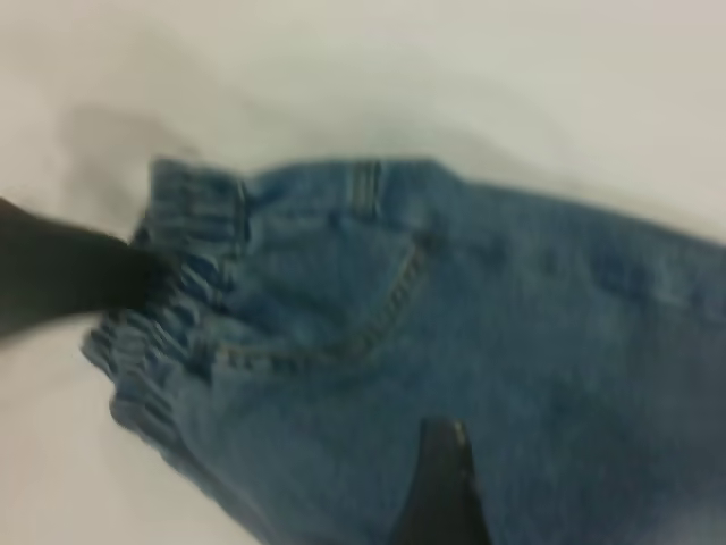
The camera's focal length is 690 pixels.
Please compare the surface at (405, 19) and the surface at (611, 229) and say which is nearer to the camera.
The surface at (611, 229)
Distance from camera: which is greater, the surface at (428, 525) or the surface at (419, 326)?
The surface at (419, 326)
Need depth of the surface at (79, 64) from the camera. Measure in centimeters. No need to be exact.
~41 cm
Distance of the surface at (111, 426) from the lens? Measure in centimeters. No need to be exact.
~37 cm
Estimate depth: the surface at (132, 131). Measure in centimeters. No need to be exact.
~39 cm
In three-dimensional space, how far apart are the surface at (79, 64) and the surface at (428, 525)? Measure in centimeters. No need to be exact.
~40 cm
